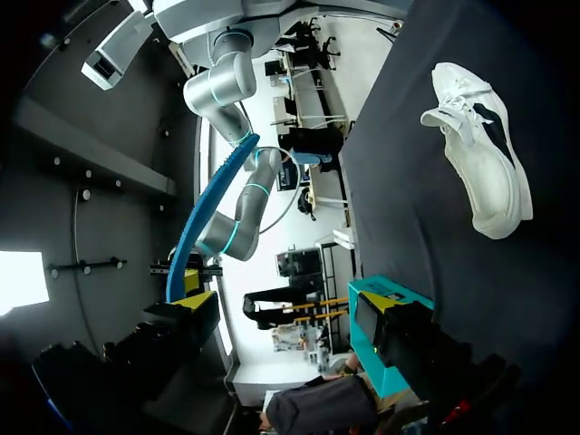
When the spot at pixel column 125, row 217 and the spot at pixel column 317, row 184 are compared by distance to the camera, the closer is the spot at pixel column 125, row 217.
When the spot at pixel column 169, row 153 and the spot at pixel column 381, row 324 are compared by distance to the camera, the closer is the spot at pixel column 381, row 324.
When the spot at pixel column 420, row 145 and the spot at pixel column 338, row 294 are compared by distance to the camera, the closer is the spot at pixel column 420, row 145.
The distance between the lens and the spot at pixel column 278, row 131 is 11 ft.
